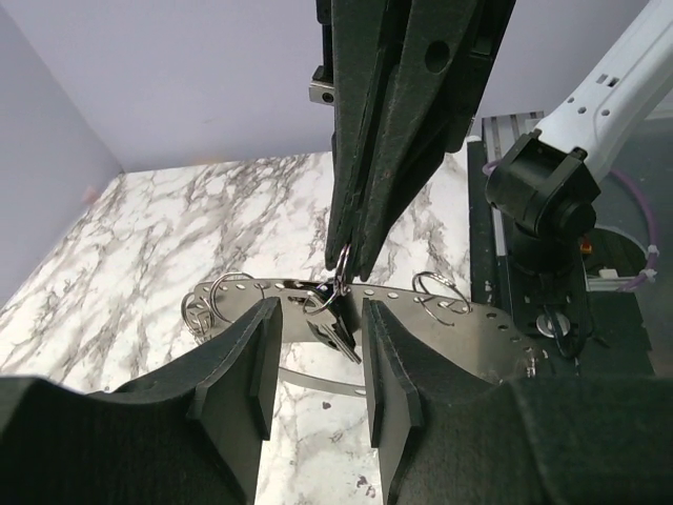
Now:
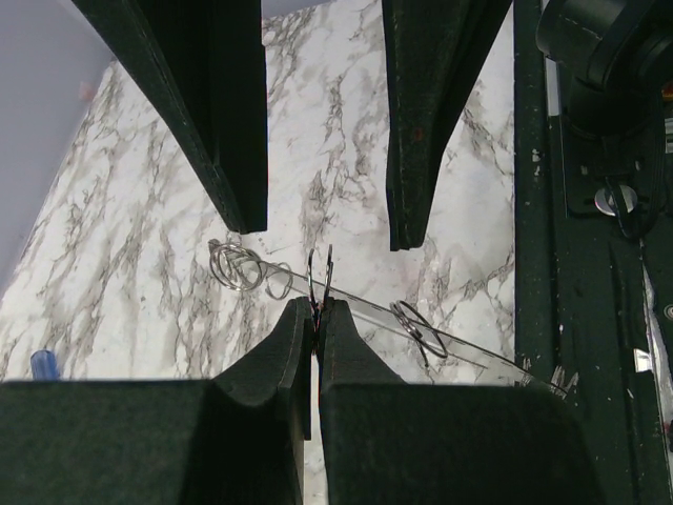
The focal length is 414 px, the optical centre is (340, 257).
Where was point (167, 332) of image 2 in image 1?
hidden
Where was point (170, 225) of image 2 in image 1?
[150, 319]
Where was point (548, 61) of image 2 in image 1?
[495, 213]
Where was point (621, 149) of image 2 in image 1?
[555, 285]
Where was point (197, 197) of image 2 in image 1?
[181, 295]
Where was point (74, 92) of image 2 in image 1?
[79, 193]
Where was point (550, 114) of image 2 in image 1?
[498, 254]
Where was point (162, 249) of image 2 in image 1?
[137, 341]
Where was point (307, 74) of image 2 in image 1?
[297, 203]
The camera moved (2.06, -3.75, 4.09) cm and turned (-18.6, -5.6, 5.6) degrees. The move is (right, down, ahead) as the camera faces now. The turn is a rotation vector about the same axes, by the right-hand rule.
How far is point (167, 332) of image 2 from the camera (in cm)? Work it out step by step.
In image 1: hidden, so can't triangulate
Depth by eye ≈ 46.2 cm
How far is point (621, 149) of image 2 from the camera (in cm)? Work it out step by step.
In image 1: (555, 285)
Lens distortion: small
Without the rotation = (555, 285) rotated by (18.6, 5.6, -5.6) degrees = (615, 120)
Disparity in y = 120 - 149 = -29 px
Pixels from centre = 120 - 257 = -137 px
Depth = (focal length * move down - pixels from centre * move ahead) / disparity = (414 * (-3.75) - (-137) * 4.09) / (-29) = (-1552.5 - (-560.33)) / (-29) = -992.17 / (-29) = 34.2 cm
